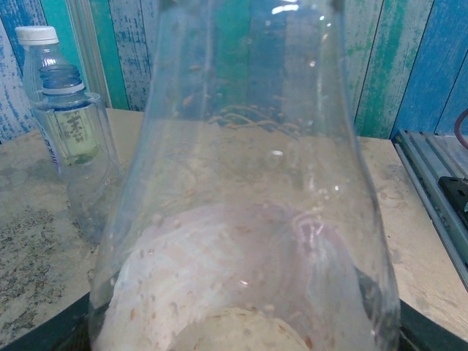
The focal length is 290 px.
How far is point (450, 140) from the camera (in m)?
0.570
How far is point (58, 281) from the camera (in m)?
0.271
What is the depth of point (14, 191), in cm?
39.4
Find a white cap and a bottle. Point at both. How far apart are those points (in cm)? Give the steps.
White cap: pixel (31, 34), depth ≈ 31.9 cm
Bottle: pixel (74, 115), depth ≈ 23.4 cm
Gap across the image ≈ 14.6 cm
Depth gap = 31.9 - 23.4 = 8.5 cm
Total distance = sqrt(gap across the image^2 + depth gap^2) = sqrt(14.6^2 + 8.5^2) = 16.9 cm
